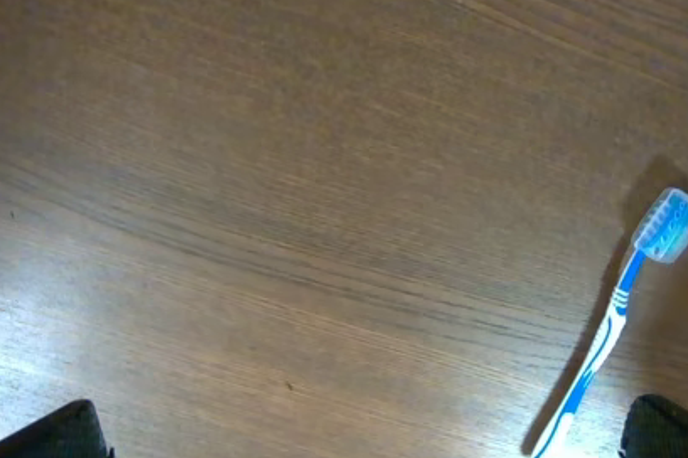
**Question:** How far do I need to slide sideways to line up with the blue toothbrush?
(A) 155mm left
(B) 155mm right
**Answer:** B

